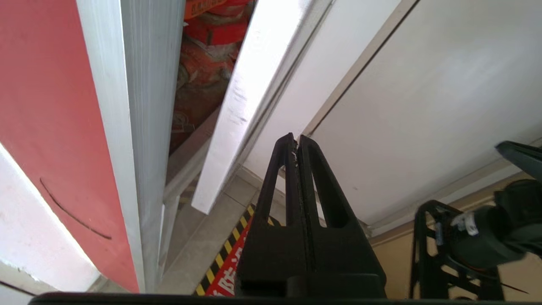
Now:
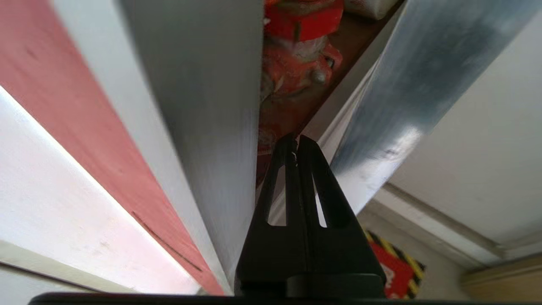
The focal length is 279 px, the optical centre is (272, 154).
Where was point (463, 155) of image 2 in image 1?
[345, 153]
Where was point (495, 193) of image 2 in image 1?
[365, 184]
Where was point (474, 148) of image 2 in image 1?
[352, 147]
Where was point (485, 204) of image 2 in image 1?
[359, 193]
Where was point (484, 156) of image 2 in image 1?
[359, 155]
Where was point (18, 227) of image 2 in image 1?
out of view
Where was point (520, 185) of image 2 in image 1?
[381, 178]
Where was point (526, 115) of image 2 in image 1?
[385, 124]
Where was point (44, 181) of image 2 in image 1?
out of view
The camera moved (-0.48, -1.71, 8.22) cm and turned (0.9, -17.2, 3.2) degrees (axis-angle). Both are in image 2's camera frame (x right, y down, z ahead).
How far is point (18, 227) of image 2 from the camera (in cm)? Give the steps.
In image 1: out of view, so can't triangulate
Depth by eye ~ 25.8 cm
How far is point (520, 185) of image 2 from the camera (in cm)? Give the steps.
In image 1: (381, 178)
Lens distortion: small
Without the rotation = (381, 178) rotated by (-0.9, 17.2, -3.2) degrees = (496, 178)
Disparity in x = 496 - 520 = -24 px
Pixels from centre = 496 - 272 = 224 px
Depth = (focal length * move right - pixels from centre * move ahead) / disparity = (279 * (-0.48) - 224 * 8.22) / (-24) = (-133.92 - 1841.28) / (-24) = -1975.2 / (-24) = 82.3 cm
